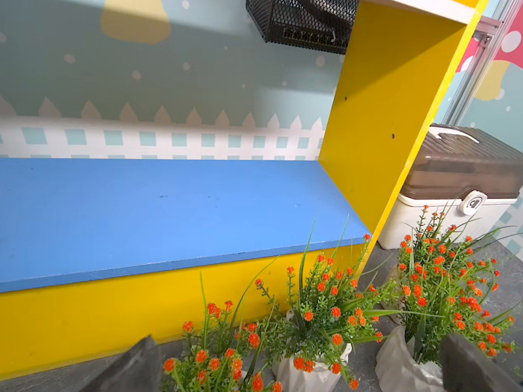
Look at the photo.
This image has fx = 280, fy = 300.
What left-right shift would put the TCP in line with the white pot at 412,385? Answer in inches.
Close to 5.3 in to the right.

To grab the blue board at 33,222, do I steer left or right?
Left, no doubt.

How far left or right should I steer the arm to line up with the orange-blossom plant at 445,284? Answer in inches.
Roughly 6.3 in to the right.

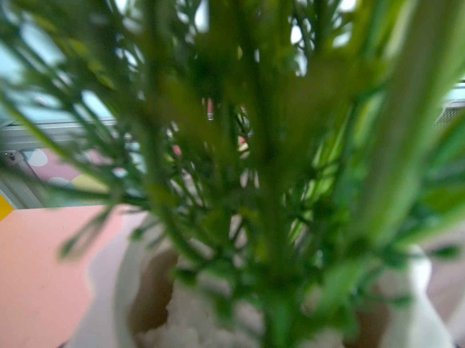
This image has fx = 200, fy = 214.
What left-right shift would put the TCP in line with the white pot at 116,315? Answer in inches.
Close to 1.8 in to the left.

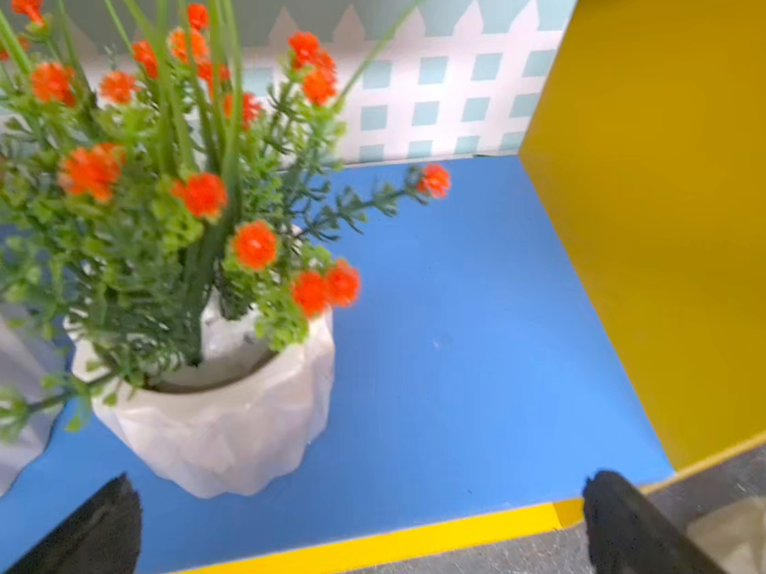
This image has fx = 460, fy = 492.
What left-right shift would put the TCP in line with the blue board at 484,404? Answer in inches.
Close to 2.4 in to the right.

